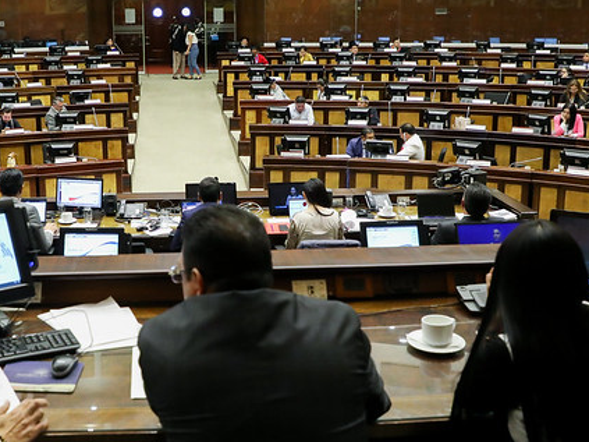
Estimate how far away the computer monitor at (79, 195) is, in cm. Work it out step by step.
Edge pixels: (56, 193), (103, 193)
Physical size ≈ 38.6 cm
Apparent size = 103 − 56 = 47 px
Focal length ≈ 770 px
Depth = focal length × physical size ÷ apparent size = 770 × 38.6 ÷ 47 = 632.4 cm
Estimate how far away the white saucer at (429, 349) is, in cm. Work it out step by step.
Edge pixels: (404, 340), (466, 346)
Physical size ≈ 18.5 cm
Apparent size = √((466 − 404)² + (346 − 340)²) = 62 px
Depth = focal length × physical size ÷ apparent size = 770 × 18.5 ÷ 62 = 229.8 cm
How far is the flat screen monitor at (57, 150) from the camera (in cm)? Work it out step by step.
Edge pixels: (43, 153), (77, 150)
Physical size ≈ 37.2 cm
Apparent size = √((77 − 43)² + (153 − 150)²) = 34 px
Depth = focal length × physical size ÷ apparent size = 770 × 37.2 ÷ 34 = 842.5 cm
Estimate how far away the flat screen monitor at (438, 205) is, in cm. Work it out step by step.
Edge pixels: (415, 200), (456, 200)
Physical size ≈ 29.7 cm
Apparent size = 456 − 415 = 41 px
Depth = focal length × physical size ÷ apparent size = 770 × 29.7 ÷ 41 = 557.8 cm
